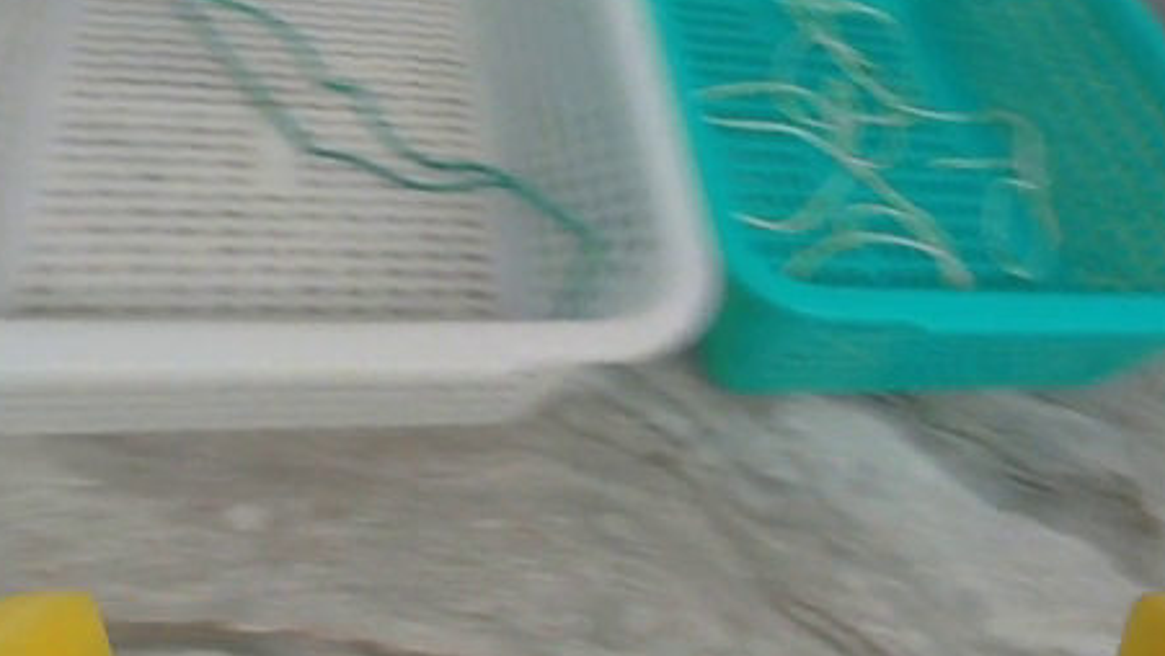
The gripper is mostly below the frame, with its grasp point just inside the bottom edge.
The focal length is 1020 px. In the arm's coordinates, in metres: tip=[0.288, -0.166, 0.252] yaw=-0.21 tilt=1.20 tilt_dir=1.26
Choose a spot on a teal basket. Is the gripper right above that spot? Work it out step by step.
Teal basket: at (998, 329)
Spot straight below the gripper: below the image
Gap right in the image ≈ 0.160 m
Gap up in the image ≈ 0.169 m
Image right, in the arm's axes = (cos(yaw), sin(yaw)) = (cos(-0.21), sin(-0.21)) = (0.978, -0.208)
Image up, in the arm's axes = (-sin(yaw), cos(yaw)) = (0.208, 0.978)
Move = gap right · image right + gap up · image up = 0.160 · (0.978, -0.208) + 0.169 · (0.208, 0.978) = (0.192, 0.132) m
Target = tip + move = (0.288, -0.166) + (0.192, 0.132) = (0.480, -0.034) m
Length of the move = √(0.192² + 0.132²) = 0.233 m
Lined up (within 0.02 m)? 0.233 ≥ 0.02, so no
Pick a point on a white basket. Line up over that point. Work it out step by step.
White basket: at (223, 344)
Spot straight below the gripper: below the image
Gap right in the image ≈ -0.068 m
Gap up in the image ≈ 0.121 m
Image right, in the arm's axes = (cos(yaw), sin(yaw)) = (cos(-0.21), sin(-0.21)) = (0.978, -0.208)
Image up, in the arm's axes = (-sin(yaw), cos(yaw)) = (0.208, 0.978)
Move = gap right · image right + gap up · image up = -0.068 · (0.978, -0.208) + 0.121 · (0.208, 0.978) = (-0.041, 0.132) m
Target = tip + move = (0.288, -0.166) + (-0.041, 0.132) = (0.247, -0.034) m
Length of the move = √((-0.041)² + 0.132²) = 0.138 m
Lined up before the move (within 0.02 m)? 0.138 ≥ 0.02, so no
